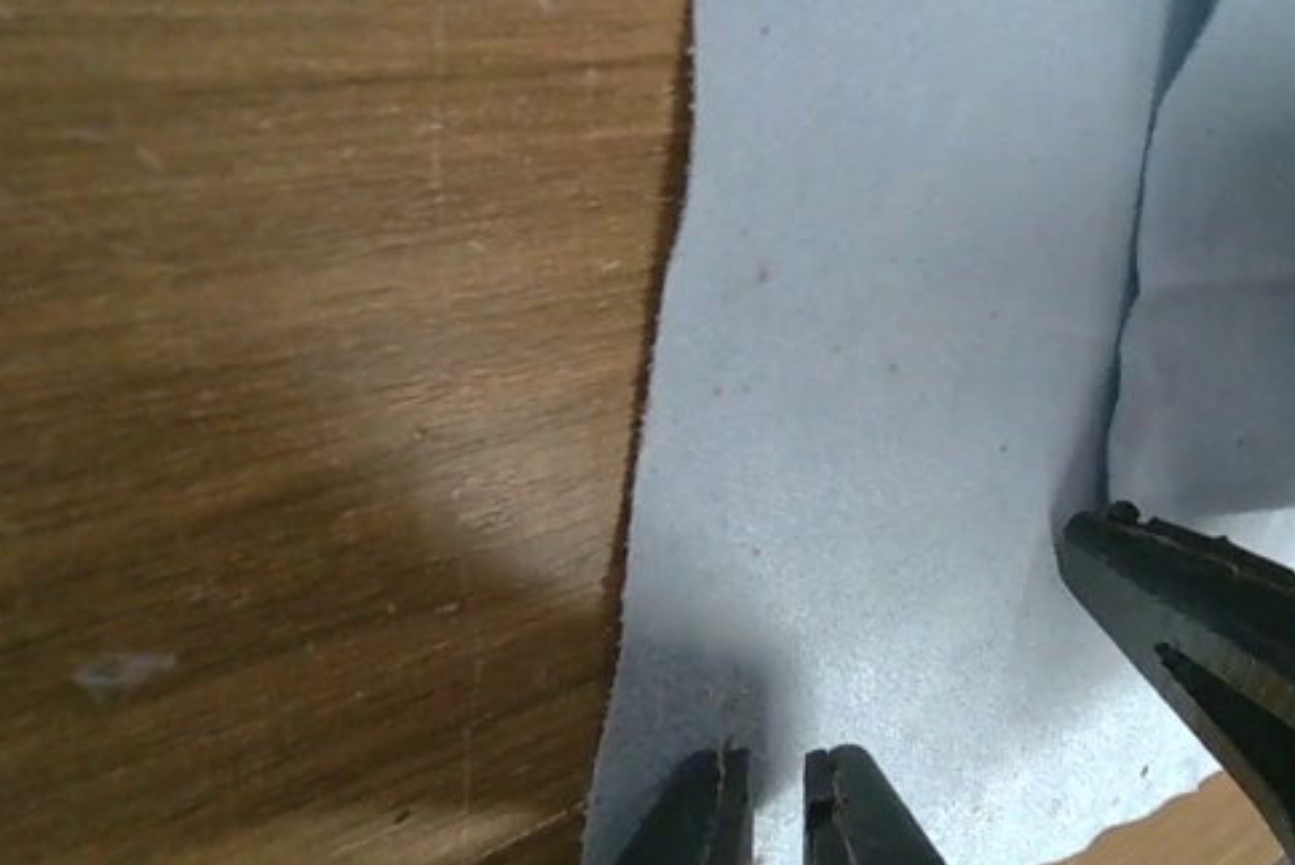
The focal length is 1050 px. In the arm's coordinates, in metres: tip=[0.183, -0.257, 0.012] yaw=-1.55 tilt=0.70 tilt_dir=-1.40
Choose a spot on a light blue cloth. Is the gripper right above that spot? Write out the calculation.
Light blue cloth: pixel (1015, 100)
Going straight down, the gripper lands at: (747, 792)
Gap right in the image: about 0.031 m
Gap up in the image: about 0.061 m
Image right, in the arm's axes = (cos(yaw), sin(yaw)) = (cos(-1.55), sin(-1.55)) = (0.021, -1.000)
Image up, in the arm's axes = (-sin(yaw), cos(yaw)) = (1.000, 0.021)
Move = gap right * image right + gap up * image up = 0.031 * (0.021, -1.000) + 0.061 * (1.000, 0.021) = (0.062, -0.030) m
Target = tip + move = (0.183, -0.257) + (0.062, -0.030) = (0.245, -0.287) m
Length of the move = sqrt(0.062^2 + (-0.030)^2) = 0.069 m
Lined up (within 0.02 m)? 0.069 >= 0.02, so no
